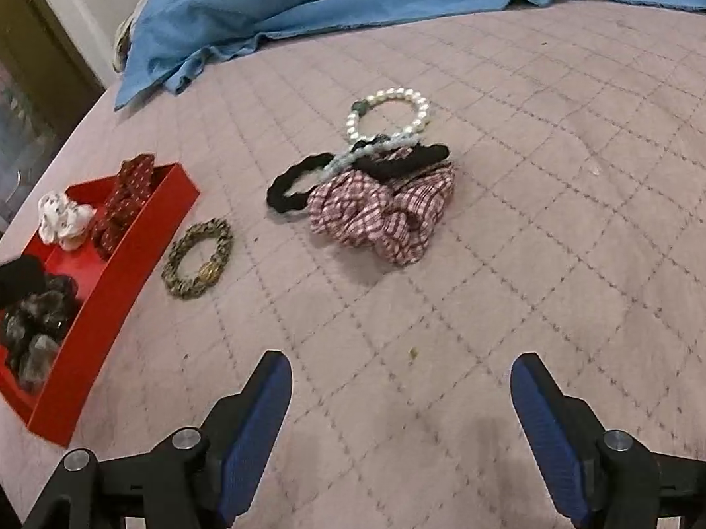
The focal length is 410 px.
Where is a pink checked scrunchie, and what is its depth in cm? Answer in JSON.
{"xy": [357, 211], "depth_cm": 20.0}
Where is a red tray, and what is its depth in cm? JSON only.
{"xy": [108, 285], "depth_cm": 22.4}
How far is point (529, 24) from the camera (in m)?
0.331
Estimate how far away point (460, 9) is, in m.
0.386
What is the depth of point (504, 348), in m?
0.162
